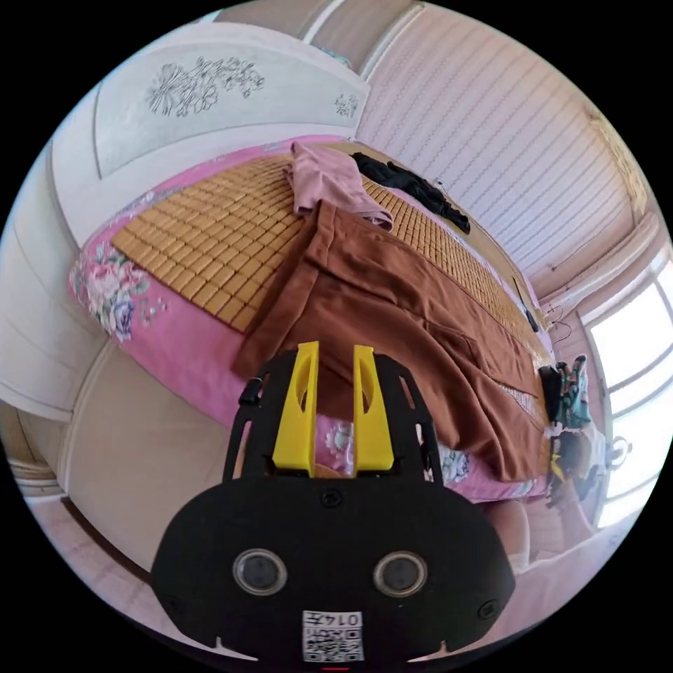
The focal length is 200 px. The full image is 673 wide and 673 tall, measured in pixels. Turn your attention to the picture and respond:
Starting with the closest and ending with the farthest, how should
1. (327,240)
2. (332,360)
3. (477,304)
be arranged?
(332,360) < (327,240) < (477,304)

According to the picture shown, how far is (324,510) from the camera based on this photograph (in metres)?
0.04

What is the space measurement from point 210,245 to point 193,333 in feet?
0.60

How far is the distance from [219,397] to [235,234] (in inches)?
12.36

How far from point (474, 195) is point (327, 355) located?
228.9 cm

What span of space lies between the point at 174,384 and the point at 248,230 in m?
0.33

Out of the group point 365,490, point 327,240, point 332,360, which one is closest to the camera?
point 365,490

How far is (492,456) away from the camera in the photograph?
34.8 centimetres

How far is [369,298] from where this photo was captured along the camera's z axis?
0.35 m

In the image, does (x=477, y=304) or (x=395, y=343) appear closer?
(x=395, y=343)

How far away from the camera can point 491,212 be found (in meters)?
1.40

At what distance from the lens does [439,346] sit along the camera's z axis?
1.095 feet

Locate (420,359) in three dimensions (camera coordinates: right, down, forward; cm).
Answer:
(14.3, 3.0, 33.4)

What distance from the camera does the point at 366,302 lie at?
343 millimetres

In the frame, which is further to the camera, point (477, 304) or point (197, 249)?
point (477, 304)

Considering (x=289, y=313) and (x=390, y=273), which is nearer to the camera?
(x=289, y=313)

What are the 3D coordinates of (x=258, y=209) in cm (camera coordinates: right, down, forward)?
(-19.5, -31.8, 38.6)

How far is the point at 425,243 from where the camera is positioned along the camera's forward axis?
63.6cm

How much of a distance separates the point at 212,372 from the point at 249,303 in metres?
0.12

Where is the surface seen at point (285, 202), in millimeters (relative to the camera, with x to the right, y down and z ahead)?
(-142, -367, 431)

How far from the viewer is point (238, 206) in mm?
369

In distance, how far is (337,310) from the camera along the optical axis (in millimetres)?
319

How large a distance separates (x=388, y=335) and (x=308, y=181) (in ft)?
1.48
